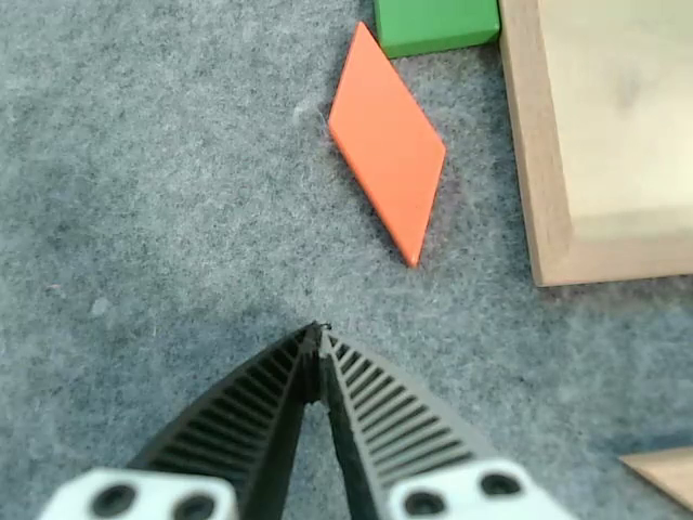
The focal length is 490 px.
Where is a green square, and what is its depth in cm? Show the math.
Pixel: (433, 22)
Edges: (376, 29), (499, 29)
Size in pixels = 499 - 376 = 123 px
True size ~ 3.5 cm
Depth = focal length * true size / size in pixels = 490 * 3.5 / 123 = 13.9 cm
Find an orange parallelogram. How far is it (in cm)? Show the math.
Pixel: (389, 157)
Edges: (350, 167), (428, 120)
Size in pixels = sqrt((428 - 350)**2 + (167 - 120)**2) = 91 px
True size ~ 2.5 cm
Depth = focal length * true size / size in pixels = 490 * 2.5 / 91 = 13.5 cm
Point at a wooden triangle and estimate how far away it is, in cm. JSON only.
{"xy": [666, 471], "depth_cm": 11.4}
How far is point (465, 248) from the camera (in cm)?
13.8
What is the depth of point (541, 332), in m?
0.131
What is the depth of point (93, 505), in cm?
6.6
